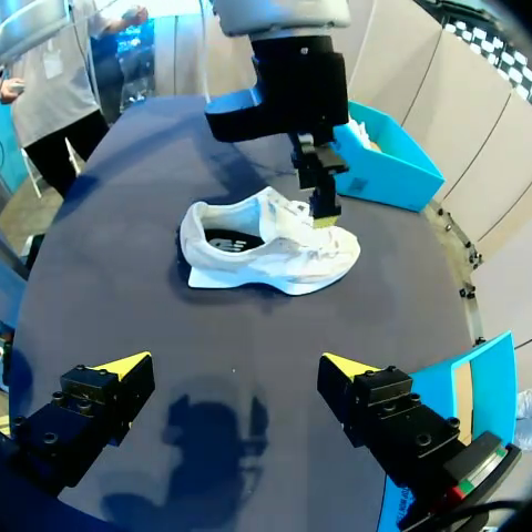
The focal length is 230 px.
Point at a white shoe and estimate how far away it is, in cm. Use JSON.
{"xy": [262, 255], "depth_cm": 28.3}
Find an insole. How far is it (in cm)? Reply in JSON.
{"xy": [227, 241], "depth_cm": 34.0}
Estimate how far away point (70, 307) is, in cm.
30.8
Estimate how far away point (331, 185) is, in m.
0.180
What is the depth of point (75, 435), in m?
0.044
